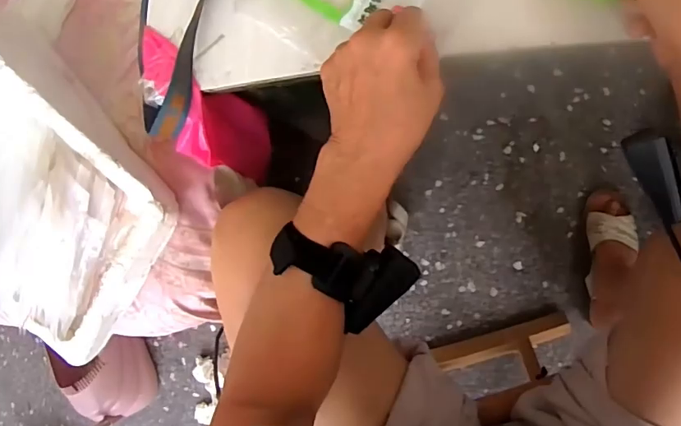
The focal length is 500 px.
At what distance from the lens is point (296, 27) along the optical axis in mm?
387

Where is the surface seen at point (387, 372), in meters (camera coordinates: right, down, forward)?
(0.038, 0.149, 0.453)

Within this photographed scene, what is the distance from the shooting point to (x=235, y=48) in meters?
0.40

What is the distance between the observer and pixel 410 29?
1.029ft

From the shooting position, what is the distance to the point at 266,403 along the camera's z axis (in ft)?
1.08

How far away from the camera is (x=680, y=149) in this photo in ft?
0.96

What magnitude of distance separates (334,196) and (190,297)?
0.22 m

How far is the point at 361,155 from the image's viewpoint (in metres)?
0.32

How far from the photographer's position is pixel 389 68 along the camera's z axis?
308 mm

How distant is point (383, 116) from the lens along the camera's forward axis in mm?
314

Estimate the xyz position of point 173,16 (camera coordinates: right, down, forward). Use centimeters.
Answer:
(-16.1, -17.0, 41.8)

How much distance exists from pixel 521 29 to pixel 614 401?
0.34 meters

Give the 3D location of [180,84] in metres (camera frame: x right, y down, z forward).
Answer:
(-0.138, -0.102, 0.400)

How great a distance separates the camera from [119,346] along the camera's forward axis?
2.881 feet
